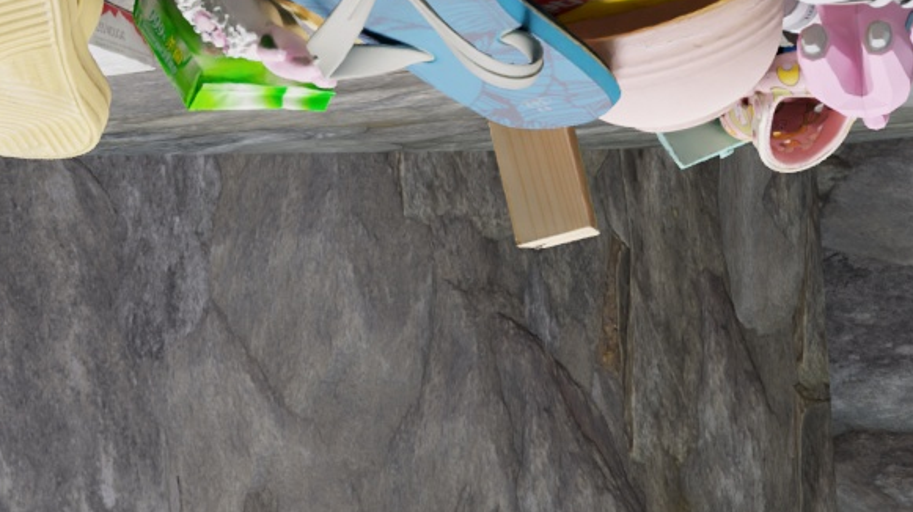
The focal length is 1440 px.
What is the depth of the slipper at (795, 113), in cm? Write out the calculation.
Edges: (756, 86), (831, 155)
Physical size across the line of sight ≈ 7.5 cm
Size in pixels = √((831 - 756)² + (155 - 86)²) = 102 px
Distance = focal length × physical size / size in pixels = 1440 × 7.5 / 102 = 105.9 cm
